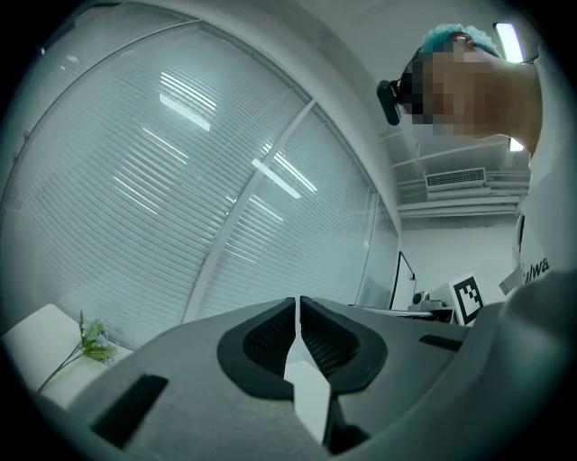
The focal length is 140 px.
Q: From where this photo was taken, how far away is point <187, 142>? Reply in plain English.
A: Estimated at 36.8 centimetres.
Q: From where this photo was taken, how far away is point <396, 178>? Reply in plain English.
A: Estimated at 197.2 centimetres.
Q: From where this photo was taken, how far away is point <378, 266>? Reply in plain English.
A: Estimated at 131.4 centimetres.
